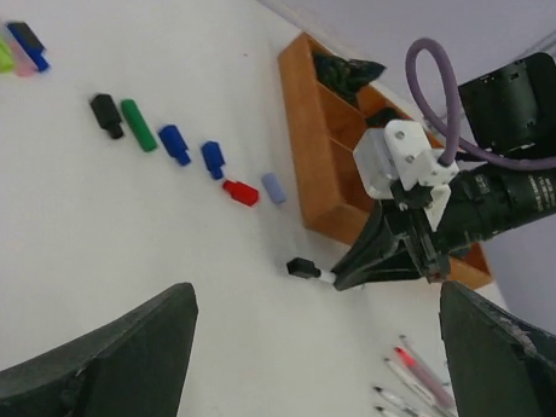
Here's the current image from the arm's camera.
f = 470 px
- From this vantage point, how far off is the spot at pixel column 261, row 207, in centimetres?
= 43.7
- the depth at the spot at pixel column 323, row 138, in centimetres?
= 48.5
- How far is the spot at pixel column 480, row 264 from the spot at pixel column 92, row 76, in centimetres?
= 55.2
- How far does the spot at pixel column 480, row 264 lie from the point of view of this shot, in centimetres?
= 66.2
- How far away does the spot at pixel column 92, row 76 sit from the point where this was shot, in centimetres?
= 37.2
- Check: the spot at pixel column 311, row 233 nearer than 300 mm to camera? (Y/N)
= N.
